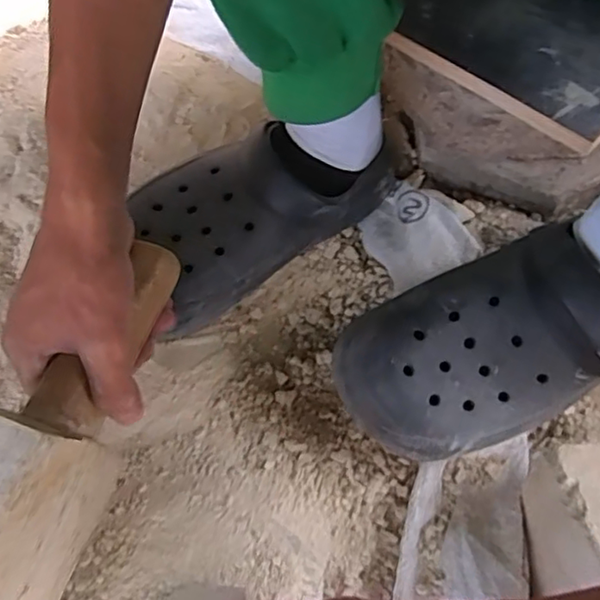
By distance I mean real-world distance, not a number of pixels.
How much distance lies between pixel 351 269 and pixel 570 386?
7.55 inches

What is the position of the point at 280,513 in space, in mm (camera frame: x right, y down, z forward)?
(-13, 138, 415)

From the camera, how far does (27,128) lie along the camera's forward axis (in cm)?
51.2

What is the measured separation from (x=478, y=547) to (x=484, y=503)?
0.031 metres

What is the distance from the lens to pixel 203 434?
0.431 m

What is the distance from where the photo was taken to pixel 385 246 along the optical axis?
51.2cm

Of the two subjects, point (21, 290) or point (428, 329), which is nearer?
point (21, 290)

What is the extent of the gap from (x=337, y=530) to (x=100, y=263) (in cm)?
25.1

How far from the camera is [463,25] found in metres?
0.443

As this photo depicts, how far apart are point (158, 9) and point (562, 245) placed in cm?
28.5

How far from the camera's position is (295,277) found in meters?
0.520

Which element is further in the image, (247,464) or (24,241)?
(24,241)

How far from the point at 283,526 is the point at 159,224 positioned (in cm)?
21.8

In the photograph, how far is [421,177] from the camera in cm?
52.9

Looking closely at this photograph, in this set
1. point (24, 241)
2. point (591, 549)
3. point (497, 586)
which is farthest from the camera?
point (24, 241)

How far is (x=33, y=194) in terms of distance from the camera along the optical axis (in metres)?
0.488

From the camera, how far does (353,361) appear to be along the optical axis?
395 mm

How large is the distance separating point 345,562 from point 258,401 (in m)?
0.122

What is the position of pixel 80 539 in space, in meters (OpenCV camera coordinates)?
(-0.123, 0.133, 0.353)

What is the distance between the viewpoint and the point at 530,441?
1.492 feet

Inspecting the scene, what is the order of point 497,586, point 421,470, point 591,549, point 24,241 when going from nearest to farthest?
point 591,549 → point 497,586 → point 421,470 → point 24,241

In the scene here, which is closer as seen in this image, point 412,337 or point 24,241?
point 412,337

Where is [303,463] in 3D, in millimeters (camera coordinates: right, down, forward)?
(2, 113, 441)
